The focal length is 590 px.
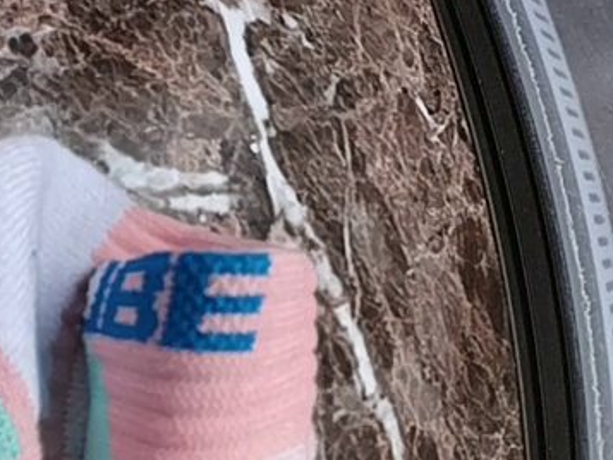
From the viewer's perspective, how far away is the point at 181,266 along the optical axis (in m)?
0.072

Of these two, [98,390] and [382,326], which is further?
[382,326]

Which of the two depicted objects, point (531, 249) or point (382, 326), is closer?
point (382, 326)

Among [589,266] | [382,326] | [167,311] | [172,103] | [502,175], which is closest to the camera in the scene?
[167,311]

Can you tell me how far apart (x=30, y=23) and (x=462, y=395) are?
0.152 metres

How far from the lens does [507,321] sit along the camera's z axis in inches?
7.76

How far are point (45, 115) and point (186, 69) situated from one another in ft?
0.121

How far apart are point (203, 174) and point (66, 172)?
0.038 meters

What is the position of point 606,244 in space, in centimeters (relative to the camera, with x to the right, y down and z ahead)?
(15.3, 0.4, 27.5)

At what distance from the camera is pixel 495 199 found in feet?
0.684

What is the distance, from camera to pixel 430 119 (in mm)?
191

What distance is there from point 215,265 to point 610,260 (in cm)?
26.3

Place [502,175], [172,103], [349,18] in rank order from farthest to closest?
[502,175], [349,18], [172,103]

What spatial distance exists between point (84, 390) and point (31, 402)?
0.035ft

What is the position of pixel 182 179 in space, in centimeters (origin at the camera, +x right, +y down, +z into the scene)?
(-2.6, -1.1, 12.2)

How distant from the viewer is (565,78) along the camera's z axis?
29.0 cm

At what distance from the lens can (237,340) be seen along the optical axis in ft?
0.234

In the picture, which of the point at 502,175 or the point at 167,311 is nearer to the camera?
the point at 167,311

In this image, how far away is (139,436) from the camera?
0.072 metres

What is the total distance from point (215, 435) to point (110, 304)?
0.023 meters

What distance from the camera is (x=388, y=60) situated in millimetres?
184

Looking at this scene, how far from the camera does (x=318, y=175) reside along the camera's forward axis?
14.9cm

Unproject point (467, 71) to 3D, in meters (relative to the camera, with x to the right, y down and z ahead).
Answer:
(0.063, -0.062, 0.219)
